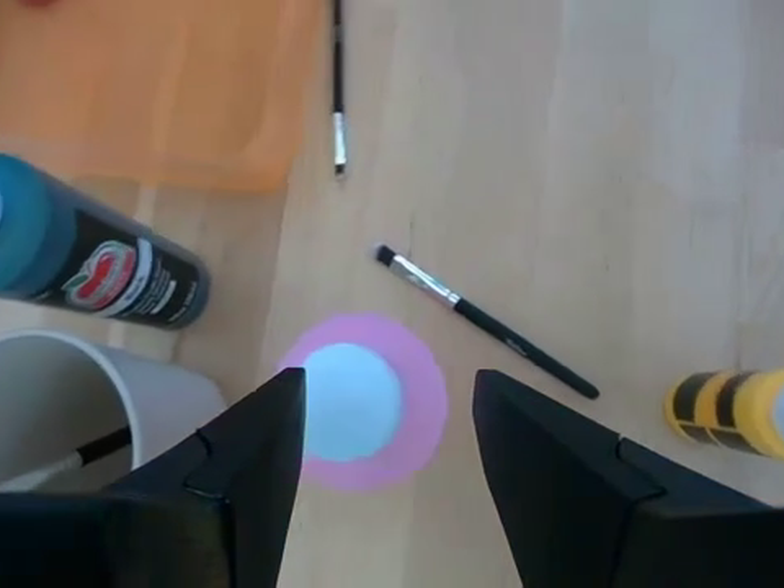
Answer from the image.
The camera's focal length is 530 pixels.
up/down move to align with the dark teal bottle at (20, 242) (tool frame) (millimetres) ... up by 14
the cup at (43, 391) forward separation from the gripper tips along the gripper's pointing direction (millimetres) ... 89
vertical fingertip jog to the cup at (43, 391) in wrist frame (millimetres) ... down by 51
